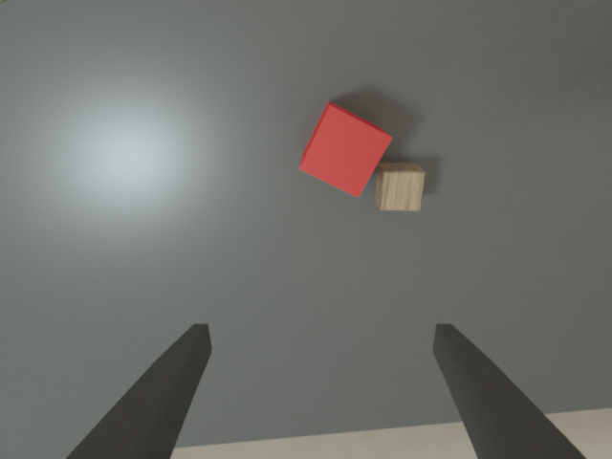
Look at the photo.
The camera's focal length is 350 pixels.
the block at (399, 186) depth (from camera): 0.328 m
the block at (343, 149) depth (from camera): 0.296 m
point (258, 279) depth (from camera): 0.417 m
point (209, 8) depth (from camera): 0.309 m
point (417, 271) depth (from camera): 0.405 m
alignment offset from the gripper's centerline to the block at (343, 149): 0.020 m right, 0.019 m up
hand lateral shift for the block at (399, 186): 0.074 m right
